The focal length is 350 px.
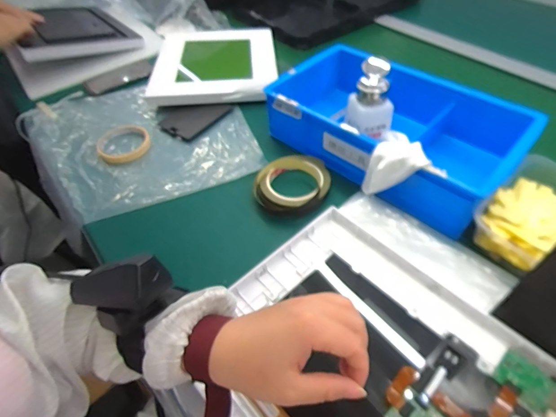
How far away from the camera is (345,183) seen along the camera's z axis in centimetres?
50.0

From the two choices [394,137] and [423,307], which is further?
[394,137]

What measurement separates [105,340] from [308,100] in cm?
51.1

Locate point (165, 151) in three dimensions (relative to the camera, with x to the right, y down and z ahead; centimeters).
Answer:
(-18.9, -9.6, 58.9)

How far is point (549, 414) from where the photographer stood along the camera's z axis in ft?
0.970

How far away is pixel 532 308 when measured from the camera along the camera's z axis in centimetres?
32.1

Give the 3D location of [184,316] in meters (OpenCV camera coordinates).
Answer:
(-0.063, 0.073, 0.237)

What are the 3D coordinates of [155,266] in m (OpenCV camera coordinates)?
(-0.083, 0.039, 0.237)

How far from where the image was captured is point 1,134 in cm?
110.9

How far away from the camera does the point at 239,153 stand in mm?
567

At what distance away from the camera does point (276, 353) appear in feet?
0.714

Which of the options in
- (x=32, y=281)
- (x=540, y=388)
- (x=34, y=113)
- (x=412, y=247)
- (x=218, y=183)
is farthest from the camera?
(x=34, y=113)

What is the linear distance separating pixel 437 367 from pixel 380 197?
212mm

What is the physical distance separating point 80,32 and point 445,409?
40.26 inches

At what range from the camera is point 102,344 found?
25.6 centimetres

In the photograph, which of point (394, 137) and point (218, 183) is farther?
point (218, 183)

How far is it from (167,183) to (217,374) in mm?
362

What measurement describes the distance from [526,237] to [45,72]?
96.6cm

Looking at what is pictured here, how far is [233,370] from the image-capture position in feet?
0.732

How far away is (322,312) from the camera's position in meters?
0.234

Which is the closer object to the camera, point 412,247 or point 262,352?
point 262,352

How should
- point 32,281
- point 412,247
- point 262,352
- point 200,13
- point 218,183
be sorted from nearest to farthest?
point 262,352
point 32,281
point 412,247
point 218,183
point 200,13

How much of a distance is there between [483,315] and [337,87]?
45.6 cm
